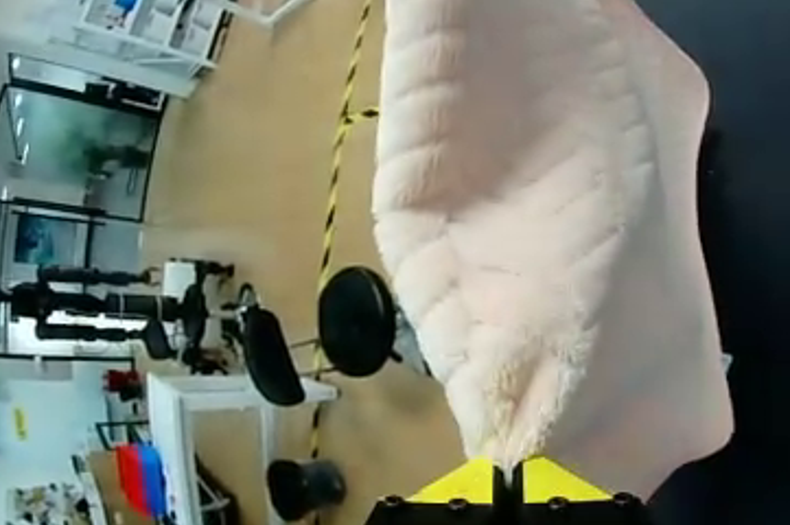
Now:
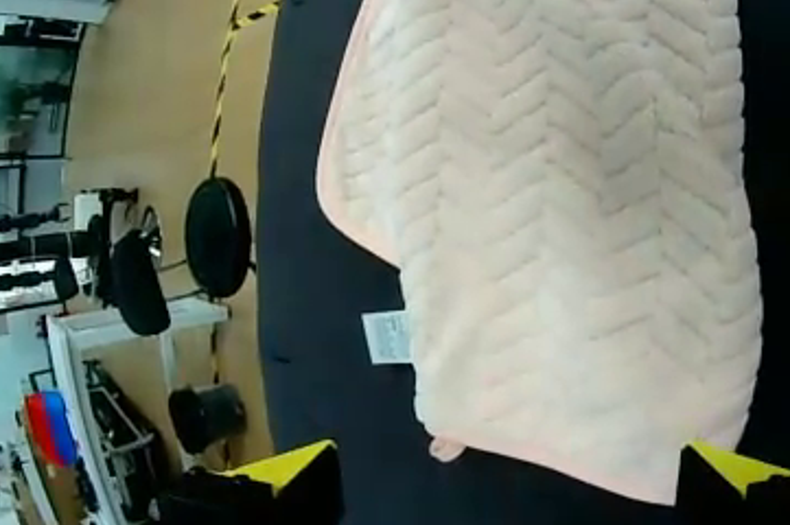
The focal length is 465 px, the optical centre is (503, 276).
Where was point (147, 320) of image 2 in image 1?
[281, 391]
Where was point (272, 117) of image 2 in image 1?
hidden
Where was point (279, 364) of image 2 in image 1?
hidden
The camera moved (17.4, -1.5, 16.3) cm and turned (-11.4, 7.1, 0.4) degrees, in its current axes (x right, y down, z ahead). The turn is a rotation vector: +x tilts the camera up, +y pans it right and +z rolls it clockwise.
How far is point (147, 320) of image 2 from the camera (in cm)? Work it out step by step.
In image 1: (281, 391)
Lens distortion: too large to triangulate
Estimated depth ≈ 92.8 cm
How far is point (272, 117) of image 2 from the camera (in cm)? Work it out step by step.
In image 1: hidden, so can't triangulate
Estimated depth ≈ 30.6 cm
